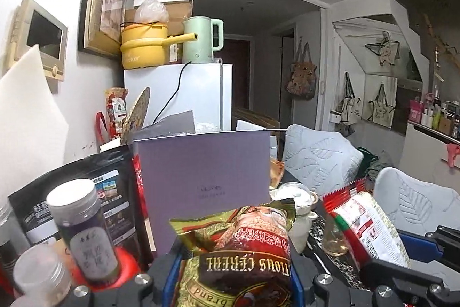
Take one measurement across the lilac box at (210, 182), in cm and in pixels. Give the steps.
Physical size: about 21.9 cm
Edges: (145, 198), (269, 169)
Size in the image = sqrt((269 - 145)^2 + (198 - 169)^2) = 127 px
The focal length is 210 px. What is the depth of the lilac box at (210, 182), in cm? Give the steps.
Depth = focal length * physical size / size in the image = 210 * 21.9 / 127 = 36.2 cm
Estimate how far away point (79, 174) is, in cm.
25.3
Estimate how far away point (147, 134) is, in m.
0.533
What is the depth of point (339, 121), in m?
1.837
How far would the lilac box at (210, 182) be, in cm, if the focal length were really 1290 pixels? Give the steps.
Depth = focal length * physical size / size in the image = 1290 * 21.9 / 127 = 222.4 cm
